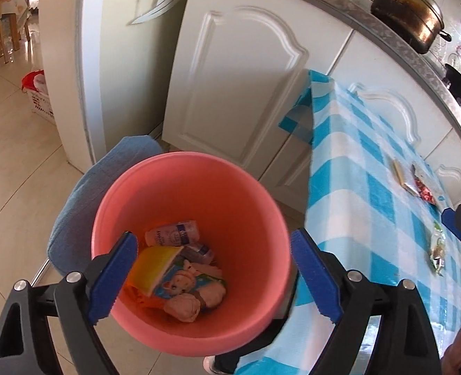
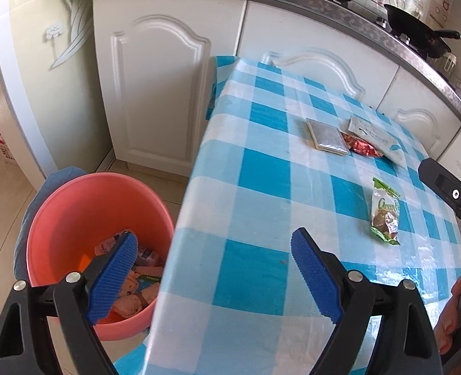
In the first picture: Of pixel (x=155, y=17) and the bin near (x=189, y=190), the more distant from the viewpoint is pixel (x=155, y=17).
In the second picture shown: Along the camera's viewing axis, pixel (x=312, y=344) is 12.9 cm out.
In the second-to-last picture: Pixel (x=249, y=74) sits 50.0 cm from the camera.
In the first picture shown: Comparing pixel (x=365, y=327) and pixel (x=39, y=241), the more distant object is pixel (x=39, y=241).
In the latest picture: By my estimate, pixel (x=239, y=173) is 21.5 cm from the camera.
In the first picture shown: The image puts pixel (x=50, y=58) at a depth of 31.4 cm.
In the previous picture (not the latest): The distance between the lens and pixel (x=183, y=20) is 43.0 cm.
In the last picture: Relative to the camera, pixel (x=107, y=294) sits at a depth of 7.0 cm.
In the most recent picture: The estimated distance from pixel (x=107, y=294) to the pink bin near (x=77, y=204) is 27.6 cm.
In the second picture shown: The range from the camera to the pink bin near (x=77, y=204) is 27.1 cm.
